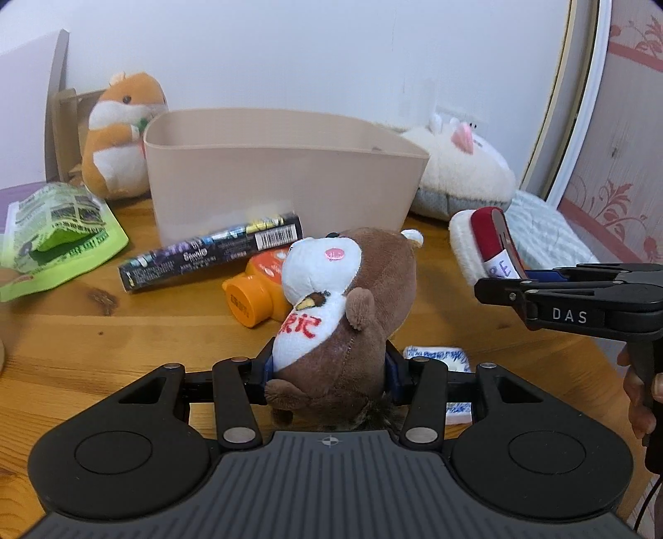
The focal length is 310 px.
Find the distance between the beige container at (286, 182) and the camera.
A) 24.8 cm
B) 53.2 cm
A)

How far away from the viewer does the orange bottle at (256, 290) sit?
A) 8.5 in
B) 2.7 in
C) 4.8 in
A)

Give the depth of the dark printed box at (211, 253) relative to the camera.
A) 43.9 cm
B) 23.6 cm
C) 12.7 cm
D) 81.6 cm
B)

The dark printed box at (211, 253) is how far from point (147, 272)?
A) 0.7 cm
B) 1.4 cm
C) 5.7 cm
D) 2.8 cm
C)

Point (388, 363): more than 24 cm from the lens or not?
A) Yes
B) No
B)

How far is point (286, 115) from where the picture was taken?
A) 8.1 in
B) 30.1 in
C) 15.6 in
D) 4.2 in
C)

